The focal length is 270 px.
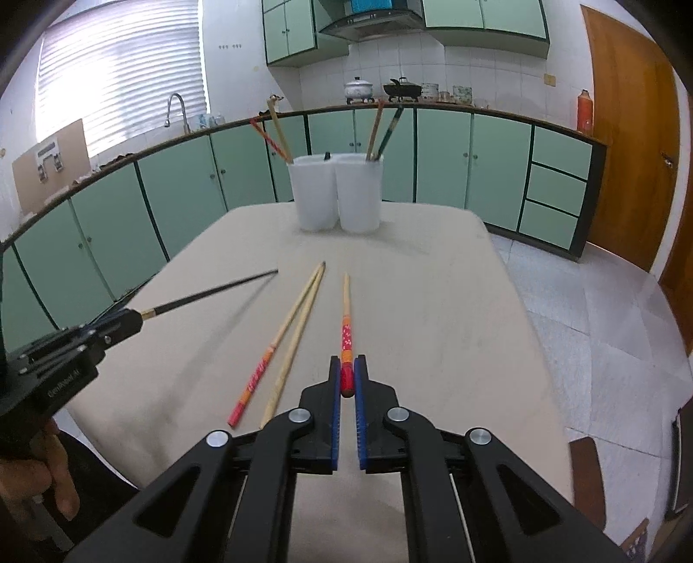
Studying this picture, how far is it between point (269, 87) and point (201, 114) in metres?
0.767

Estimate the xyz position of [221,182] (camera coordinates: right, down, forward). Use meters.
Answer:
(-0.794, -0.715, 1.451)

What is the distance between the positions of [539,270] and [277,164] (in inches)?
74.33

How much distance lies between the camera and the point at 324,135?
1.813 metres

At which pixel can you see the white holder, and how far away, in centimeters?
(331, 195), 40.9 centimeters

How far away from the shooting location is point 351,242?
0.408 meters

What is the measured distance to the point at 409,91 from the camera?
1445 millimetres

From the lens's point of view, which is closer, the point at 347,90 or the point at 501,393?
the point at 501,393

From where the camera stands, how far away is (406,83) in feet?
4.543

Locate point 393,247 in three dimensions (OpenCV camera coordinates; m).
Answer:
(0.070, -0.072, 0.391)

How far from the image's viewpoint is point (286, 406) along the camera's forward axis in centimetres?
19.9

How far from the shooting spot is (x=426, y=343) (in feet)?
0.795

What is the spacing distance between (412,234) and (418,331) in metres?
0.217

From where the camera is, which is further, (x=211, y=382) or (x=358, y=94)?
(x=358, y=94)

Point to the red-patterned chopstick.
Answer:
(345, 321)

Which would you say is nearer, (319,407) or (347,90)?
(319,407)

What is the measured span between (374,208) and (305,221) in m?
0.123

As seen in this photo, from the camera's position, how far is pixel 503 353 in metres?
0.220

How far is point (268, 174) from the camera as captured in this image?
1753 millimetres
